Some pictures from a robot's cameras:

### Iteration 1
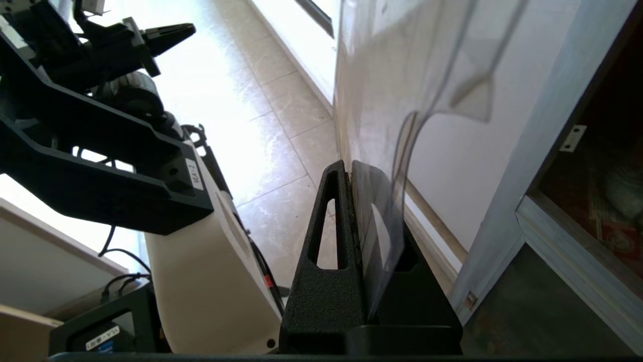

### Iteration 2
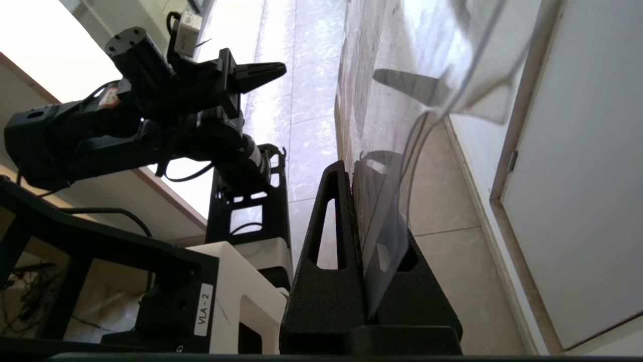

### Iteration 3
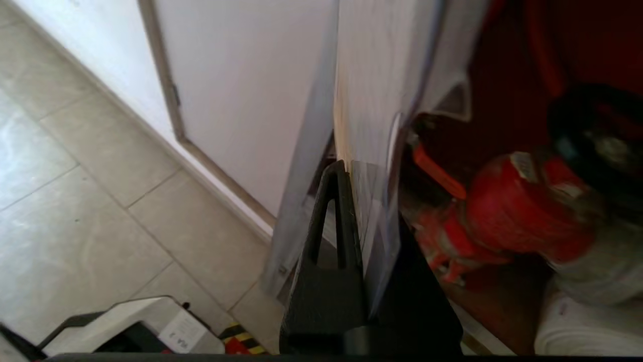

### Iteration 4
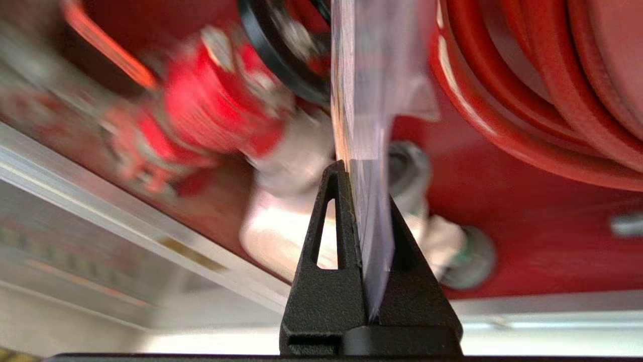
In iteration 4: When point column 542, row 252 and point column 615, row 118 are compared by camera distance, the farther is point column 542, row 252.
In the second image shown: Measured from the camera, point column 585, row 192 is 67 centimeters away.
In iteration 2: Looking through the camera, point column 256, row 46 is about 264 centimeters away.
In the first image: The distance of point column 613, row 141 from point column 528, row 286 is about 24 centimeters.
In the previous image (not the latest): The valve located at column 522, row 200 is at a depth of 30 centimeters.
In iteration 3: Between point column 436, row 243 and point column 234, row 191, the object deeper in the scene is point column 234, row 191.
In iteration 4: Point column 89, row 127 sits 35 centimeters from the camera.
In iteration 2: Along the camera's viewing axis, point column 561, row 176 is 75 centimeters out.
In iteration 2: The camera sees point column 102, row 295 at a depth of 170 centimeters.
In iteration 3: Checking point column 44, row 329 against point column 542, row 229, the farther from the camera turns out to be point column 44, row 329.
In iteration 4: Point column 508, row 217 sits 51 centimeters from the camera.
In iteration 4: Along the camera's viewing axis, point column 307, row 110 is 33 centimeters out.
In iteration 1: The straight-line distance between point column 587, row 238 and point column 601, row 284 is 5 centimeters.
